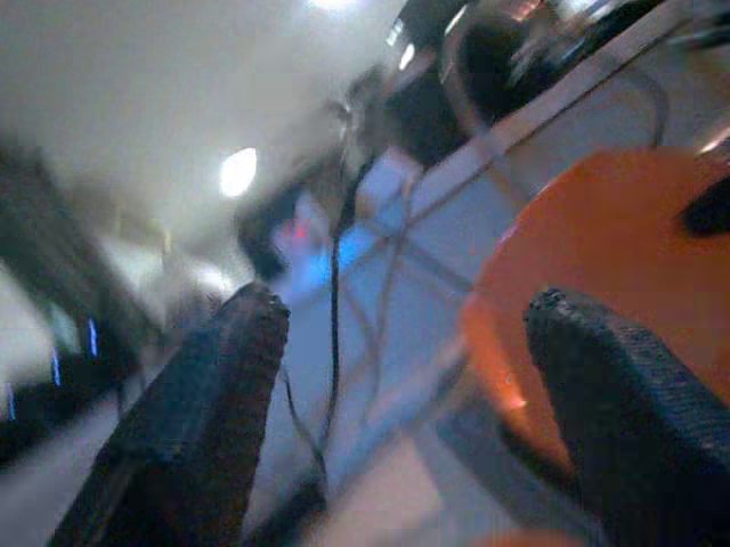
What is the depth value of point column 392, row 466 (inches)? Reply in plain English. The distance between the lens and point column 392, row 466 is 18.2 in.
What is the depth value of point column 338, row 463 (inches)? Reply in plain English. The distance between the lens and point column 338, row 463 is 21.0 in.
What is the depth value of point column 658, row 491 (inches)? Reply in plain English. The distance between the lens and point column 658, row 491 is 2.5 in.
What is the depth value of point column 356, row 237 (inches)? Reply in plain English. The distance between the lens and point column 356, row 237 is 21.9 in.
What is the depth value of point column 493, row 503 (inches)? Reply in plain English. The distance between the lens and point column 493, row 503 is 12.7 in.
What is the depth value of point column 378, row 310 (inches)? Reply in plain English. The distance between the lens and point column 378, row 310 is 22.2 in.
